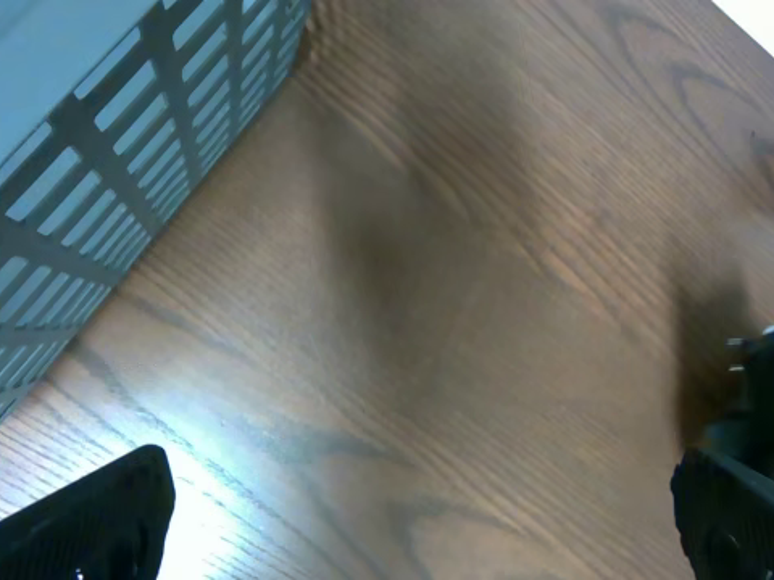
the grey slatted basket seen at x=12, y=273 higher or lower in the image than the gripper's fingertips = higher
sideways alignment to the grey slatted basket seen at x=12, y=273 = 14.3 centimeters left
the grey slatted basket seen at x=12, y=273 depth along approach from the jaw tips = 9.6 centimeters
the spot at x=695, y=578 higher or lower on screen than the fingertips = lower
